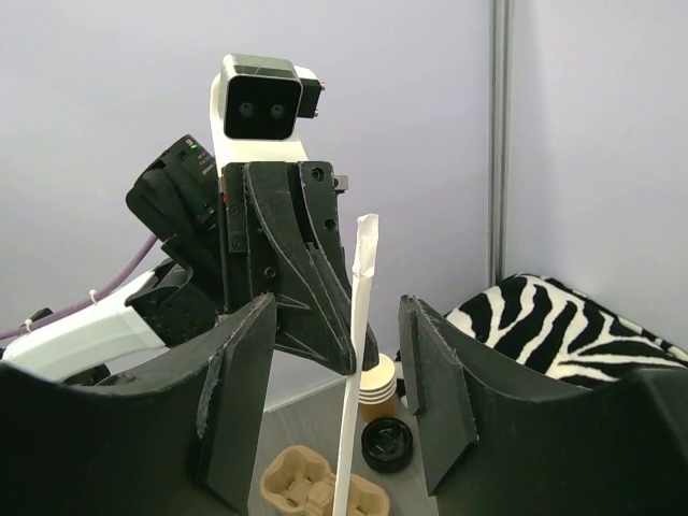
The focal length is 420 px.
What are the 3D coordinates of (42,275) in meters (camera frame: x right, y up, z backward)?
(-0.495, -0.030, -0.679)

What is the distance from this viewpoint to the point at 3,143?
0.58 meters

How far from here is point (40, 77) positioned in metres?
0.56

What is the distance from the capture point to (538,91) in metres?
0.75

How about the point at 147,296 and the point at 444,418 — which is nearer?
the point at 444,418

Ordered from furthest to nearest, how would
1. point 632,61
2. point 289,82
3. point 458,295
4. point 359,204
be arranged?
1. point 458,295
2. point 359,204
3. point 632,61
4. point 289,82

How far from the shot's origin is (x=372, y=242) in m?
0.17

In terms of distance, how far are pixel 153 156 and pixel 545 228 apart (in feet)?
2.41

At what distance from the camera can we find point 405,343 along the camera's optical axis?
0.14 metres

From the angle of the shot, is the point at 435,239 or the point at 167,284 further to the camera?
the point at 435,239

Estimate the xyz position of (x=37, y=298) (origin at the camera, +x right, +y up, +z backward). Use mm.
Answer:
(-514, -68, -693)

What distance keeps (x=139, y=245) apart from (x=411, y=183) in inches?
20.44

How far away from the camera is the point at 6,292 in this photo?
67.3cm

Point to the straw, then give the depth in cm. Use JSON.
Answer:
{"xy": [360, 280], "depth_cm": 16.6}

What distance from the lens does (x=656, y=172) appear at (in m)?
0.60

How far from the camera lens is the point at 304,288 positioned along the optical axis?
206 millimetres

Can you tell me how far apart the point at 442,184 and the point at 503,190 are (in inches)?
5.83
